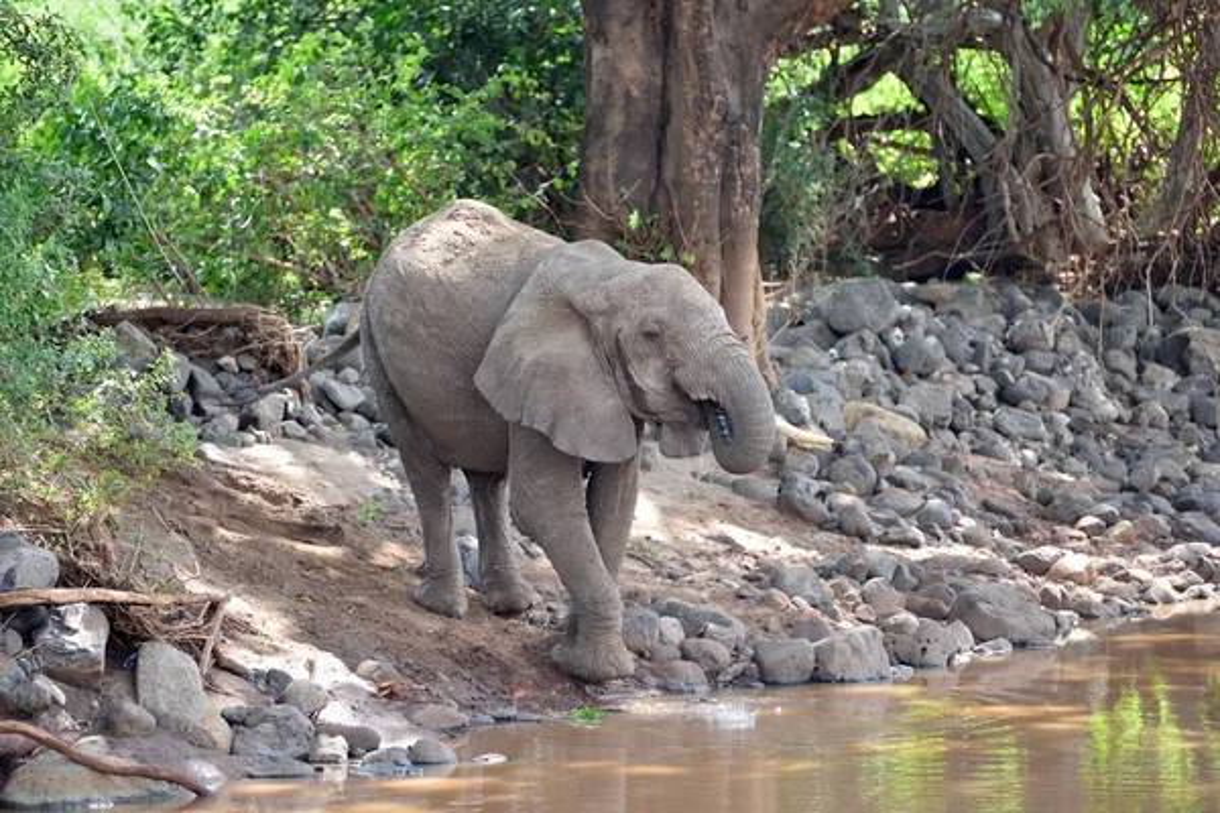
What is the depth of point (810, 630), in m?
19.766
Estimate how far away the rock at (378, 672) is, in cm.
1700.0
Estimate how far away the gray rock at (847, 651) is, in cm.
1898.4
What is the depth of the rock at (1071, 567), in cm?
2403.1
